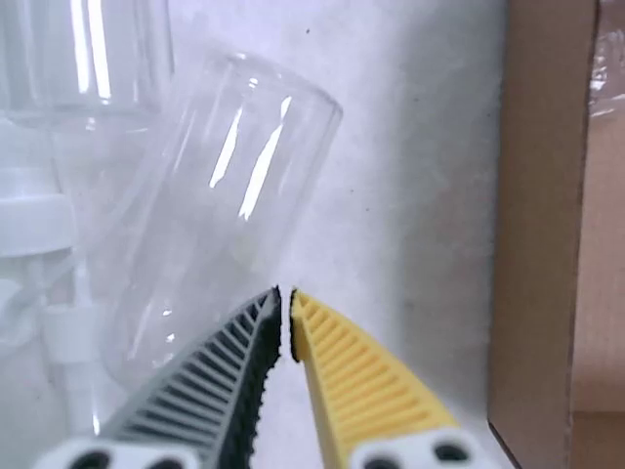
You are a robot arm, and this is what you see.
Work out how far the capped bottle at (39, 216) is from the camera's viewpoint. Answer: 144 mm
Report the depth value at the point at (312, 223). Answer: 147 mm
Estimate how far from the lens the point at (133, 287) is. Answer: 149 mm
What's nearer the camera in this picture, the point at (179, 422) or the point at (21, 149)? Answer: the point at (179, 422)
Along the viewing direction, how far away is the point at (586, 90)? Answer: 96 mm
